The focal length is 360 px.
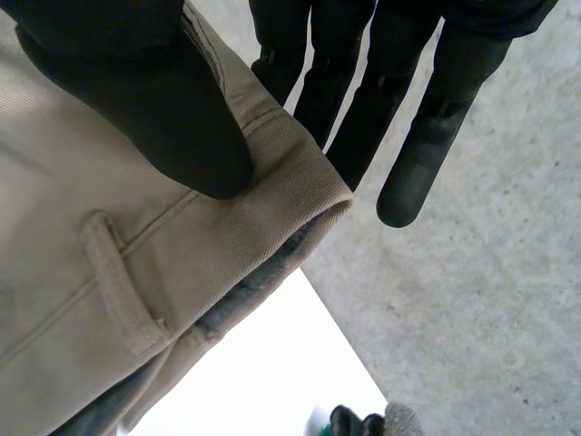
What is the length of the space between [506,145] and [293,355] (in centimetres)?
45.3

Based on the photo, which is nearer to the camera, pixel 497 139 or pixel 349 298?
pixel 497 139

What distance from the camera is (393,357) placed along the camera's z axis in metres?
0.656

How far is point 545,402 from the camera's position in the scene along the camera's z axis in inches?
22.34

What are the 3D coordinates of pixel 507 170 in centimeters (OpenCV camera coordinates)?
(34.0, -6.9, 54.9)

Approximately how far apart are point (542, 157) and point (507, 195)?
71 millimetres

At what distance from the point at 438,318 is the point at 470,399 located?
0.488 ft

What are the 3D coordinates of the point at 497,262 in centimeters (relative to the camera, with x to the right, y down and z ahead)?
(33.7, 7.7, 57.0)

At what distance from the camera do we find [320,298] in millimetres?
699

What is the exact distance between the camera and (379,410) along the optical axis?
62.6cm

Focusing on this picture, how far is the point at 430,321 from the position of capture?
621 mm

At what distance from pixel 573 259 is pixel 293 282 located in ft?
1.433

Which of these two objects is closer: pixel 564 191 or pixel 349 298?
pixel 564 191

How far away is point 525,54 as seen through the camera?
0.522m

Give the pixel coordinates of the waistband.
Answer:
[255,219]

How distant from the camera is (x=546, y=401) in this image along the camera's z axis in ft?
1.859

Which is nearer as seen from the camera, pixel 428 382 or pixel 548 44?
pixel 548 44

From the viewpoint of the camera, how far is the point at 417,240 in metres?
0.614
